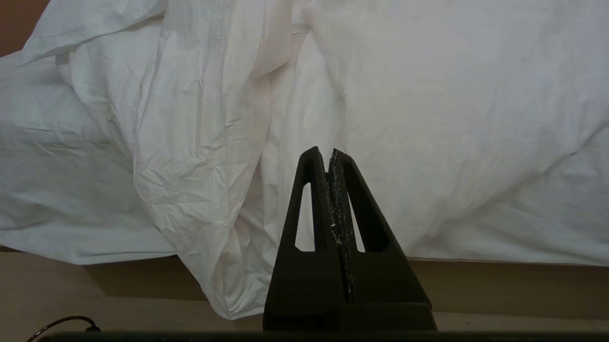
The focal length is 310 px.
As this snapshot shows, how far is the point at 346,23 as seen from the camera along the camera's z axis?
41.5 cm

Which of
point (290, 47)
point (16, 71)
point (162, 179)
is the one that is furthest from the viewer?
point (16, 71)

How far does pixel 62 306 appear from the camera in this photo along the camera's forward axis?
0.80 meters

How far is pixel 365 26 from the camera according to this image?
39.8cm

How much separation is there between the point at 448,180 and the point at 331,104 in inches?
6.58

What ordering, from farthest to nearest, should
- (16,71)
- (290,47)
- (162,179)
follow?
(16,71), (290,47), (162,179)

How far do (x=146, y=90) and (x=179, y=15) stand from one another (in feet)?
0.31

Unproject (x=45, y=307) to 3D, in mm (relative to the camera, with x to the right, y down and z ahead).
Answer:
(-679, 353, 798)

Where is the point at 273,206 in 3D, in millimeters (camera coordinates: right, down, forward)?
(-43, 45, 414)

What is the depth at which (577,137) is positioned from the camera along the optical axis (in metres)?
0.35

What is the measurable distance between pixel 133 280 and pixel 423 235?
2.296 ft

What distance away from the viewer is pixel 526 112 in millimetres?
343

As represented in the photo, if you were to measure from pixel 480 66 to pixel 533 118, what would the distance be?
0.272 ft

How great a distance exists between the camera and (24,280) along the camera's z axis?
861mm

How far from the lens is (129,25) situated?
422 mm

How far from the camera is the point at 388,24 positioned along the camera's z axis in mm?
395

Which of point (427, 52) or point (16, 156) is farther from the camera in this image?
point (16, 156)

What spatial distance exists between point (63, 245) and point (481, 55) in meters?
0.72

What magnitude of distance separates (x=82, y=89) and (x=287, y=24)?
11.50 inches

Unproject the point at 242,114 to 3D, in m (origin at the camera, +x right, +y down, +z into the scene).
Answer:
(-0.068, -0.064, 0.333)

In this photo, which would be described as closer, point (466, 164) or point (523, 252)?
point (466, 164)

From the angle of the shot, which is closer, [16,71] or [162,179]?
[162,179]

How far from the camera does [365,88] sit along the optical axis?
1.164 ft
